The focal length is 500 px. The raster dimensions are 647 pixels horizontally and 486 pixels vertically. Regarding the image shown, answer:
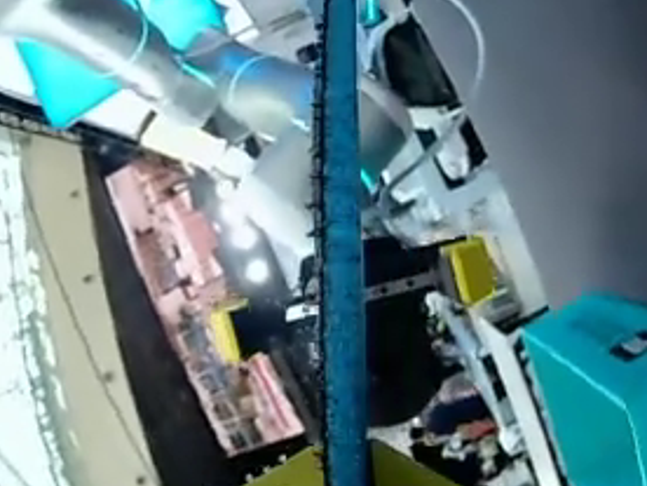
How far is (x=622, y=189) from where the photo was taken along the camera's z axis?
1.584ft

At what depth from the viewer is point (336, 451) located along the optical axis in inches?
3.11

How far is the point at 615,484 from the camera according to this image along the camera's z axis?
60.7cm

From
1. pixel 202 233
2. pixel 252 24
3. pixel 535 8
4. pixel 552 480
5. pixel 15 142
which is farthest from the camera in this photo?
pixel 202 233

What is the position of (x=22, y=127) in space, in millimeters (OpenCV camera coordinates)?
(-3696, -1402, 5149)

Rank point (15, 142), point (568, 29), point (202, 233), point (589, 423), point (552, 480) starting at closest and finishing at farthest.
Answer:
point (568, 29)
point (589, 423)
point (552, 480)
point (15, 142)
point (202, 233)

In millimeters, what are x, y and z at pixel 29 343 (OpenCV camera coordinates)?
(-3328, 1108, 4804)

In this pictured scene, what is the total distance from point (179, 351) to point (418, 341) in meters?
6.857

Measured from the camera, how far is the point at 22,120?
16.400ft

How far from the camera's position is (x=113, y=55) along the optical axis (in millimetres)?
485

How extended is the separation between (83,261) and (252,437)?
334.5cm

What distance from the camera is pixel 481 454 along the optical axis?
585.1 cm

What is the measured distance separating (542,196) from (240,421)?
6.592m

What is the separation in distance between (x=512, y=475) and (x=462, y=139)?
4.539 m

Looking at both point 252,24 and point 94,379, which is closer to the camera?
point 252,24

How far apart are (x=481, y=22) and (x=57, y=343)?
5808 mm

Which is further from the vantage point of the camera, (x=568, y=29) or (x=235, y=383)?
(x=235, y=383)

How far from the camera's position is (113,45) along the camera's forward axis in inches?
18.71

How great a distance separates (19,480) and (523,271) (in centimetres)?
519.2

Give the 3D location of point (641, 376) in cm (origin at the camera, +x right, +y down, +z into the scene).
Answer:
(29.4, 12.4, 38.1)

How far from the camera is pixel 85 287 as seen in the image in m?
5.732

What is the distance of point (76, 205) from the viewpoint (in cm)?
600.9

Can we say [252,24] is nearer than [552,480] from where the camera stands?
No
